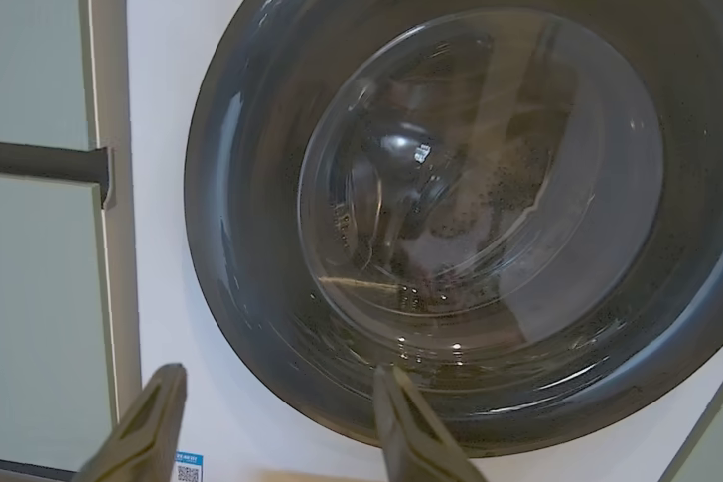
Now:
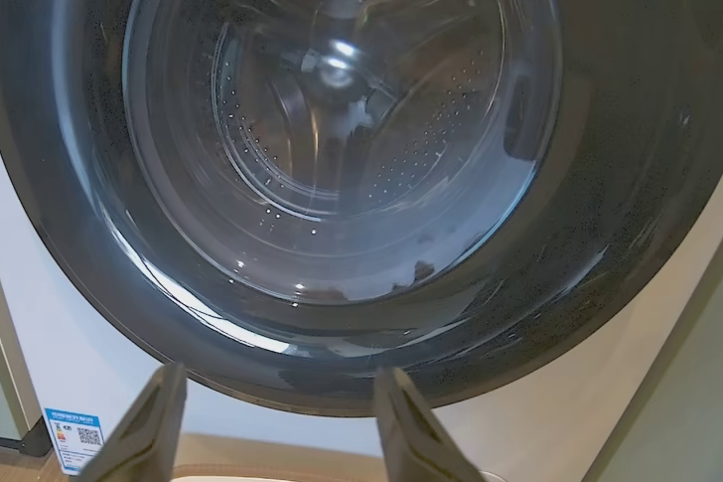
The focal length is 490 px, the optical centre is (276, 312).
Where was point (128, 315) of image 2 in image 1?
[270, 366]
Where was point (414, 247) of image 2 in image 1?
[524, 313]
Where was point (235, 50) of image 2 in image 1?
[395, 153]
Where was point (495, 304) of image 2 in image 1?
[591, 365]
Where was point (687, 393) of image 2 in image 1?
out of view
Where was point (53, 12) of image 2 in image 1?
[260, 117]
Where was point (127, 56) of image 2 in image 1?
[305, 152]
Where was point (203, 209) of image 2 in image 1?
[339, 276]
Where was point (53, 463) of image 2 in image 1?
out of view
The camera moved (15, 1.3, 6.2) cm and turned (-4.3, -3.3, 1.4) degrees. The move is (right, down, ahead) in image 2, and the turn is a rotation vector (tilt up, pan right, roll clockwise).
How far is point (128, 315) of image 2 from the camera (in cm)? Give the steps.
Same point in image 1: (270, 366)
Lens distortion: small
With the camera's turn undone = (270, 366) rotated by (4.3, 3.3, -1.4) degrees = (299, 329)
Parallax in x = 299 - 128 = 171 px
Pixels from centre = 299 - 276 = 23 px
Depth = (focal length * move right - pixels from centre * move ahead) / parallax = (490 * 15 - 23 * 6.2) / 171 = (7350 - 142.6) / 171 = 7207.4 / 171 = 42.1 cm
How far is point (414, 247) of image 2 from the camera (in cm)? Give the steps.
Same point in image 1: (524, 313)
Lens distortion: small
With the camera's turn undone = (524, 313) rotated by (4.3, 3.3, -1.4) degrees = (561, 269)
Parallax in x = 561 - 414 = 147 px
Pixels from centre = 561 - 276 = 285 px
Depth = (focal length * move right - pixels from centre * move ahead) / parallax = (490 * 15 - 285 * 6.2) / 147 = (7350 - 1767) / 147 = 5583 / 147 = 38.0 cm
